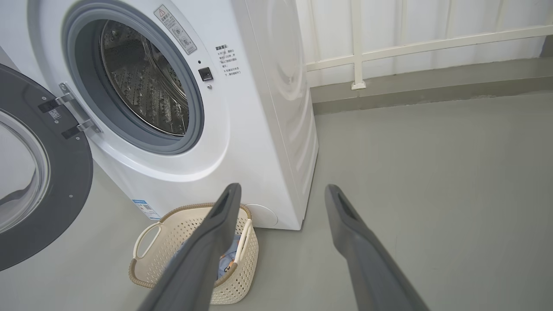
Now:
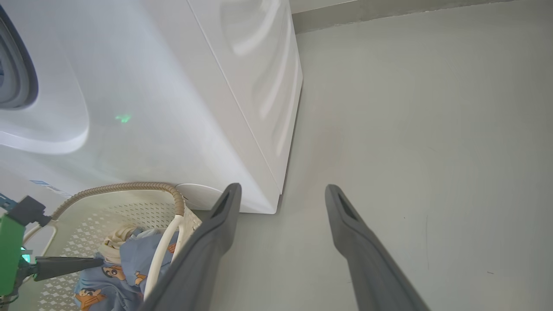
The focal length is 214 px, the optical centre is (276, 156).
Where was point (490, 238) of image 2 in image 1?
[432, 249]
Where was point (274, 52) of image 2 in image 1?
[303, 134]
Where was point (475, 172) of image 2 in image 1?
[427, 212]
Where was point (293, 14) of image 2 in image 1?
[313, 103]
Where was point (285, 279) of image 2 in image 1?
[306, 270]
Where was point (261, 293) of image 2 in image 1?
[290, 278]
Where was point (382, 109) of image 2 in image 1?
[371, 170]
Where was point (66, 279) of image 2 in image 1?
[160, 264]
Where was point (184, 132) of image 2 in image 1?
[265, 173]
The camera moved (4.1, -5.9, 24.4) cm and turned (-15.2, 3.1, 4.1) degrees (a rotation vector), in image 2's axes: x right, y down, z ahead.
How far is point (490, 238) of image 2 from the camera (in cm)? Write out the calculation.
Match in image 1: (432, 249)
Lens distortion: too large to triangulate
Depth by eye ≈ 27.5 cm
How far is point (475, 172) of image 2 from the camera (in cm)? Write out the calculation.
Match in image 1: (427, 212)
Lens distortion: too large to triangulate
Depth by eye ≈ 33.1 cm
